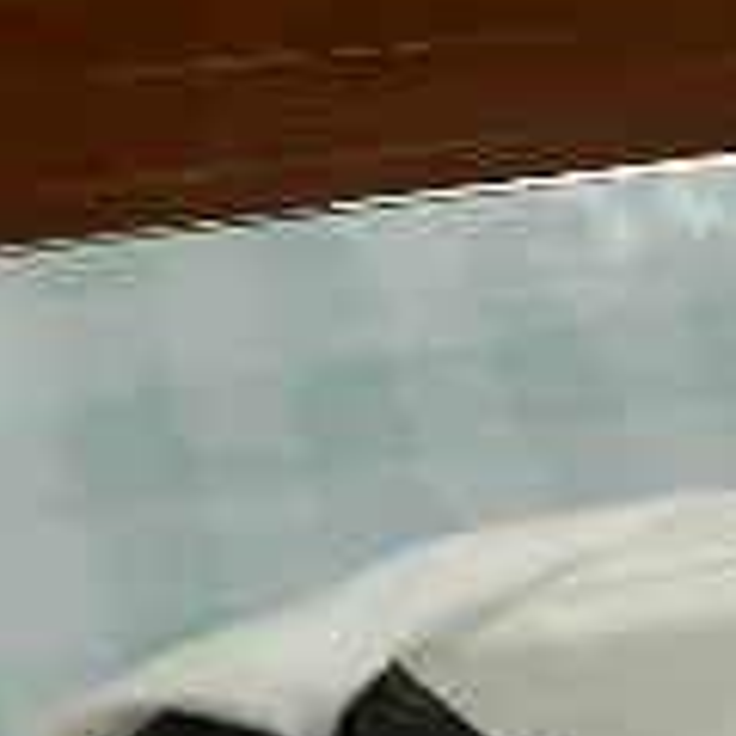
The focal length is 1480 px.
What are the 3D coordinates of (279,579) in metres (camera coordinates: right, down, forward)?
(-0.028, 0.067, 0.462)

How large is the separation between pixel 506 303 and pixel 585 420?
0.170ft

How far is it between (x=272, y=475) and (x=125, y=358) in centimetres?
6.3

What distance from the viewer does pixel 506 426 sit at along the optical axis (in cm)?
50.9

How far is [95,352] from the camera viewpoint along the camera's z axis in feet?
1.60

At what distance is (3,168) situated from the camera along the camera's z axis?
51.2 cm

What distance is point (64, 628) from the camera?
439 millimetres

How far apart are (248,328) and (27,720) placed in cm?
15.4

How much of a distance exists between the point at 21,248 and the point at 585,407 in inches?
7.97

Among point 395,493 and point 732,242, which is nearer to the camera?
point 395,493

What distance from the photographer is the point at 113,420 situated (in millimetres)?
476

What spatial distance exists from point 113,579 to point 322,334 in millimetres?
116

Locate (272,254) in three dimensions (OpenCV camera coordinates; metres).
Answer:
(-0.033, -0.040, 0.522)

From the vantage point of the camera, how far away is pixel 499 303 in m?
0.53

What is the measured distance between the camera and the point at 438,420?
19.82 inches

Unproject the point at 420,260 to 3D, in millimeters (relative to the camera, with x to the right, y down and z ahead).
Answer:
(19, -38, 534)

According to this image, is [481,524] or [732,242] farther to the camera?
[732,242]

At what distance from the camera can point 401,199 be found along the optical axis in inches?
21.50

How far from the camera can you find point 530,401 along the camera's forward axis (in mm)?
515

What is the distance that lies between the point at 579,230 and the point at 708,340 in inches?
2.48
